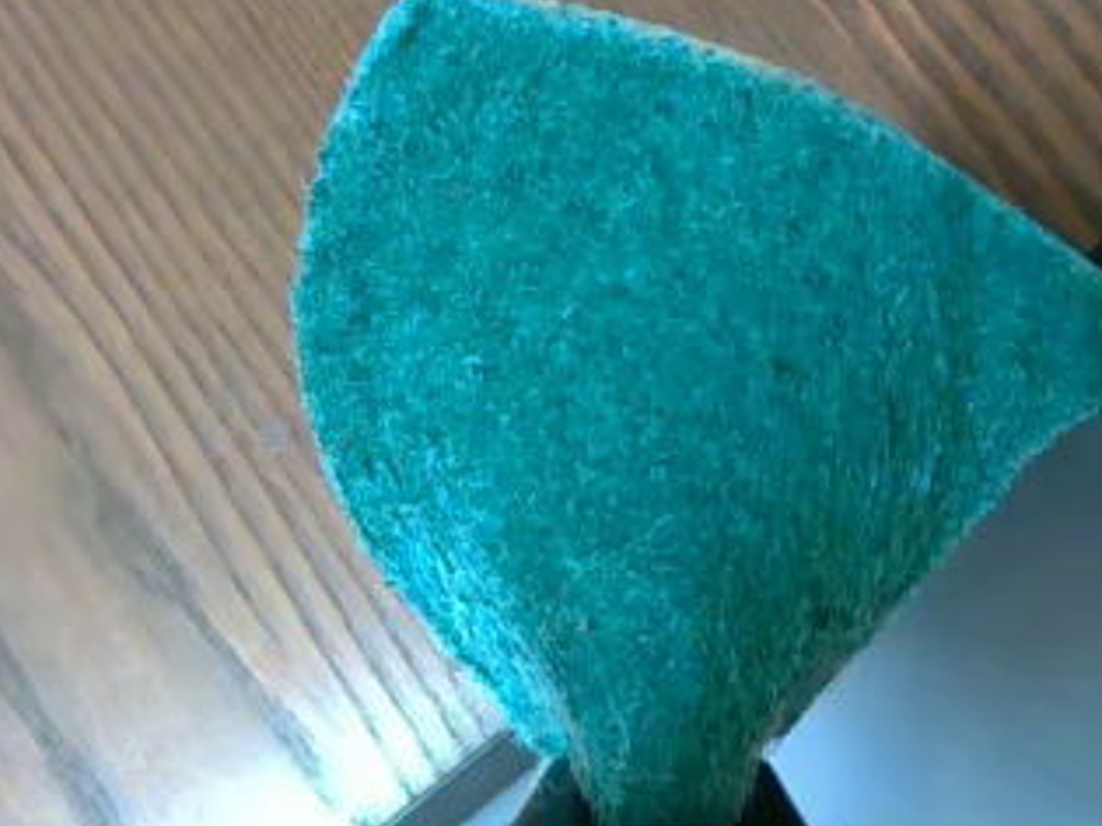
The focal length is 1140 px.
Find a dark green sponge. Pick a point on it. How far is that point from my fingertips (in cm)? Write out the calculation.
Where the fingertips would meet: pixel (648, 820), depth ≈ 9.5 cm
Dark green sponge: pixel (701, 348), depth ≈ 8.3 cm
Forward = object depth - fingertip depth = 8.3 - 9.5 = -1.2 cm
Right of the fingertips ≈ 0.4 cm
Down from the fingertips ≈ -3.9 cm
Distance = sqrt(forward^2 + right^2 + down^2) = sqrt((-1.2)^2 + 0.4^2 + (-3.9)^2) = 4.1 cm
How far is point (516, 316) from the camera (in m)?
0.09
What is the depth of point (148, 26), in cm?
26.4
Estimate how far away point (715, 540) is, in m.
0.08
